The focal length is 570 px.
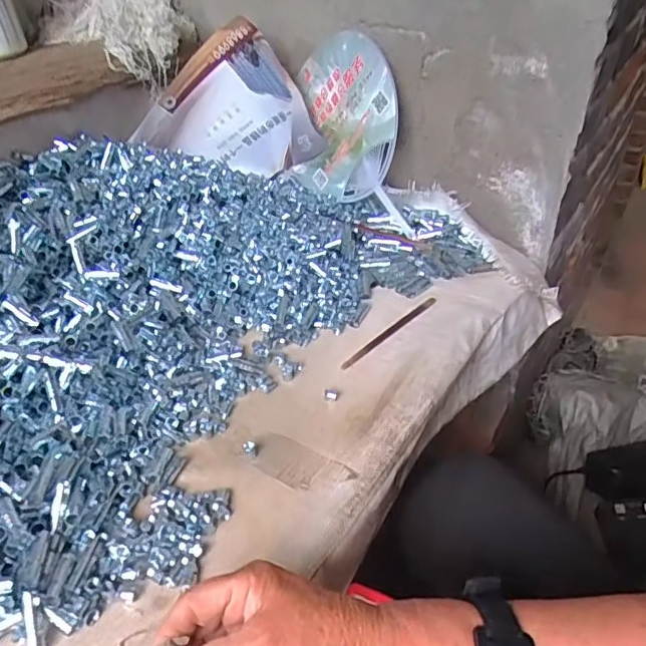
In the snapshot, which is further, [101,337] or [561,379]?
[561,379]

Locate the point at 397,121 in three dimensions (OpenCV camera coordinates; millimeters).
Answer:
(93, -250, 706)

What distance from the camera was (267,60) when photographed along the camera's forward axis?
75.6 centimetres

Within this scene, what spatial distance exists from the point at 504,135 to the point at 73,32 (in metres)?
0.59

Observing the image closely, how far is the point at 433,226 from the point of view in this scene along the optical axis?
776mm

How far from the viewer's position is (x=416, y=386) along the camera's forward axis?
550 mm

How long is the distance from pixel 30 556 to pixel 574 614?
1.209 feet

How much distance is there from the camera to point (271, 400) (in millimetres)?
565

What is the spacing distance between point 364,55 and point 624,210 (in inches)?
69.30

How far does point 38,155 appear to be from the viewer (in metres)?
0.71

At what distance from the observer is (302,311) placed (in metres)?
0.65

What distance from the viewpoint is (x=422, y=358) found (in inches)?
23.07

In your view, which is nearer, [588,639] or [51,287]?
[588,639]

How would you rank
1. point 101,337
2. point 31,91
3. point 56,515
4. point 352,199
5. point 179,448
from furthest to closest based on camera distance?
point 352,199 → point 31,91 → point 101,337 → point 179,448 → point 56,515

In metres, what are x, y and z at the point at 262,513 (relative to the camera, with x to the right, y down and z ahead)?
(-0.049, 0.153, 0.458)

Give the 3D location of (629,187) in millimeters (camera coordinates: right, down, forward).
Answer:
(1109, -492, 2056)

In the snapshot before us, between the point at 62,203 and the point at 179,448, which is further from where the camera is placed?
the point at 62,203

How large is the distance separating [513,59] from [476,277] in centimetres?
25.0

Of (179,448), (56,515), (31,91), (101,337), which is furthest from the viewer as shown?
(31,91)

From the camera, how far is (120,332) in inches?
23.50

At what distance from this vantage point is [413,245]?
2.473ft

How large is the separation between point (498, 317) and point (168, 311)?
14.81 inches

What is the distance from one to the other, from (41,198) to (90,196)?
0.06 metres
